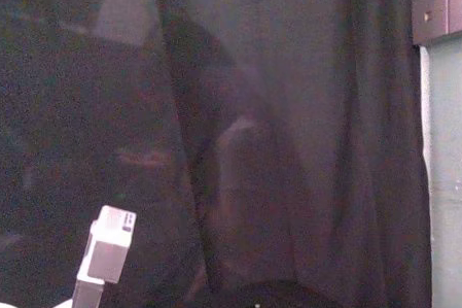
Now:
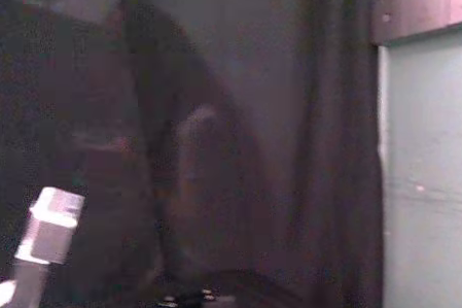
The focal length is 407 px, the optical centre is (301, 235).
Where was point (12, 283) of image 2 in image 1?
[70, 303]
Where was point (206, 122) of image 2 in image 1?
[245, 133]
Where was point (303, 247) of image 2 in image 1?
[346, 256]
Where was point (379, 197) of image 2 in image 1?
[423, 201]
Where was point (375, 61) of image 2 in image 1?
[415, 62]
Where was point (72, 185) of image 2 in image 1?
[118, 201]
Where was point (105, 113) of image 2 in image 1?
[148, 130]
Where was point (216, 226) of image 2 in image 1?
[258, 237]
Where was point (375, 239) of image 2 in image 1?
[420, 245]
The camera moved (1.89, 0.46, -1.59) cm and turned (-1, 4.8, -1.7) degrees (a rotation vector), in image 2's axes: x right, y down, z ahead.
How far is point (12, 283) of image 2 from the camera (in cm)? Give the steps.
In image 1: (70, 303)
Lens distortion: small
Without the rotation = (70, 303) rotated by (1, -4.8, 1.7) degrees = (21, 291)
Disparity in x = 21 - 12 = 9 px, too small to triangulate
Depth by eye: about 31.7 cm
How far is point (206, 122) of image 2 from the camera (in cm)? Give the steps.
In image 1: (245, 133)
Lens distortion: small
Without the rotation = (245, 133) rotated by (1, -4.8, 1.7) degrees = (213, 122)
Disparity in x = 213 - 206 = 7 px, too small to triangulate
Depth by eye: about 81.7 cm
